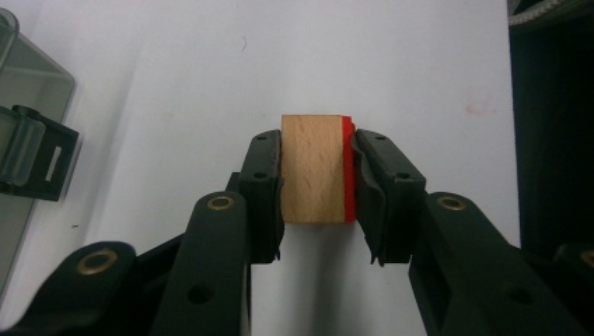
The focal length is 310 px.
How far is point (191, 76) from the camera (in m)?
0.127
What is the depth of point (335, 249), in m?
0.112
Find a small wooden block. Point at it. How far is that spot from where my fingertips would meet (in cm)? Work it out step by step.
Where the fingertips would meet: pixel (324, 173), depth ≈ 11.2 cm
Small wooden block: pixel (313, 168), depth ≈ 9.0 cm
Forward = object depth - fingertip depth = 9.0 - 11.2 = -2.2 cm
Right of the fingertips ≈ -0.5 cm
Down from the fingertips ≈ -0.2 cm
Total distance = √(forward² + right² + down²) = √((-2.2)² + (-0.5)² + (-0.2)²) = 2.3 cm
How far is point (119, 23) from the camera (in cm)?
13.2
